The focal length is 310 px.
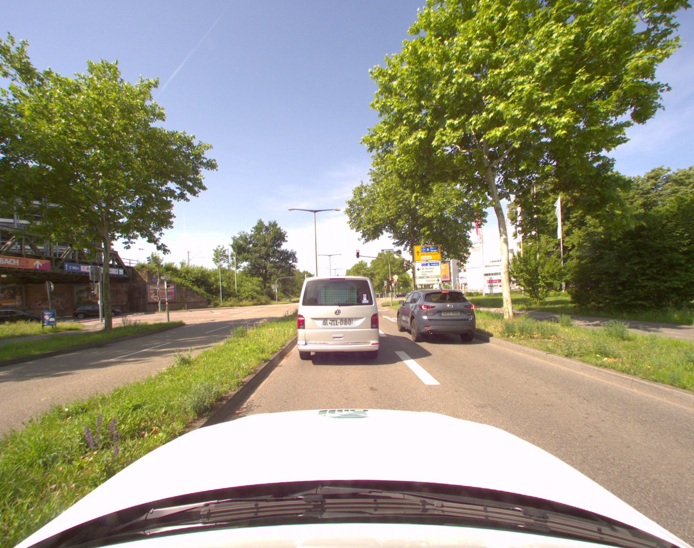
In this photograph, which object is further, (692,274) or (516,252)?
(516,252)

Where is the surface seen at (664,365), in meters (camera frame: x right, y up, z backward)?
(5.22, -1.49, -5.17)

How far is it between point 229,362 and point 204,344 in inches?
202

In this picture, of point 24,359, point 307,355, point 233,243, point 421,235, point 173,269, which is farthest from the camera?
point 233,243

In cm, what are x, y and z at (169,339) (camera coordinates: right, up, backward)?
(-729, -268, -1233)

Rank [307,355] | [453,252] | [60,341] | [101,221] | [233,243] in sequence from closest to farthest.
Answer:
[307,355] < [60,341] < [101,221] < [453,252] < [233,243]

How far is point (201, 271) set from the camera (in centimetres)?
5309

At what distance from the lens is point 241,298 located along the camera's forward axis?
2195 inches

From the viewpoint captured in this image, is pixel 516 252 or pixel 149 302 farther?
pixel 149 302

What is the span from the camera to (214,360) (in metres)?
5.74

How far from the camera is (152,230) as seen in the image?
1983 cm

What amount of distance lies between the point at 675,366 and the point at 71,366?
1299 cm

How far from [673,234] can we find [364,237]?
58.6 feet

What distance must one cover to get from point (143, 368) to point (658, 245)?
18949mm

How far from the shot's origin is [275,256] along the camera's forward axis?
7700 cm

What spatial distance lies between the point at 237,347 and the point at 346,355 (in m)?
2.63

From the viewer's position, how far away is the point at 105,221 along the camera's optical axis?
1497 centimetres

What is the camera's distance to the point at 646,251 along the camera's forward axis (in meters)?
13.6

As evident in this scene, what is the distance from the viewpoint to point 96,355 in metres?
9.31

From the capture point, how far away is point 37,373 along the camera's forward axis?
23.5 ft

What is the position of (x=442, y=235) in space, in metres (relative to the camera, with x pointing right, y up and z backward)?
(7.24, 2.88, -24.13)

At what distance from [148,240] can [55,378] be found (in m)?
14.3

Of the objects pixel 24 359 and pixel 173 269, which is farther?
pixel 173 269
